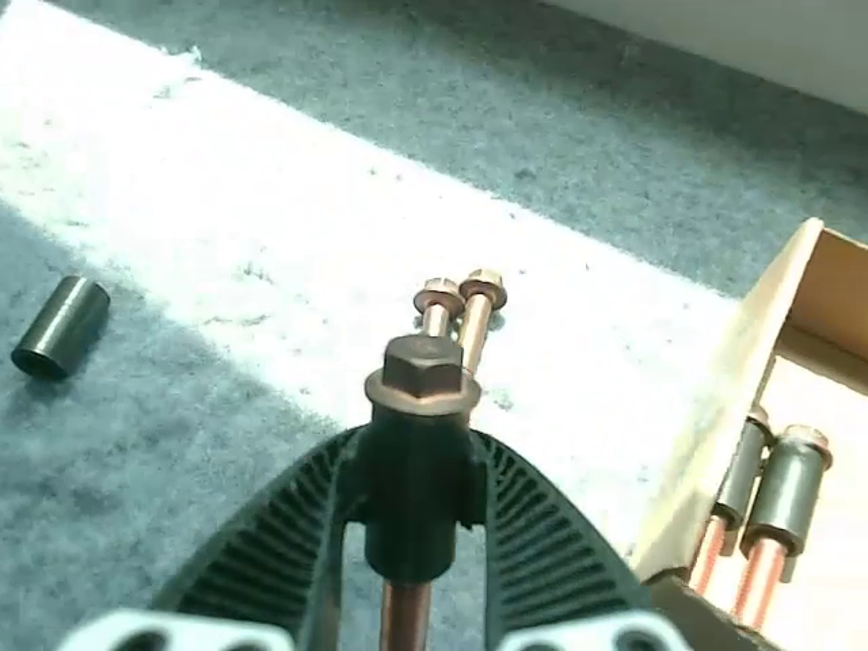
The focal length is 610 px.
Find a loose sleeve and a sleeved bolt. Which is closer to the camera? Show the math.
Loose sleeve: pixel (60, 326), depth ~ 20.8 cm
Sleeved bolt: pixel (422, 383), depth ~ 10.1 cm
Comparison: 10.1 < 20.8
Closer: sleeved bolt
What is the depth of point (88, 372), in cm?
21.5
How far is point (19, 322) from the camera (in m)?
0.223
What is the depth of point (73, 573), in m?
0.176
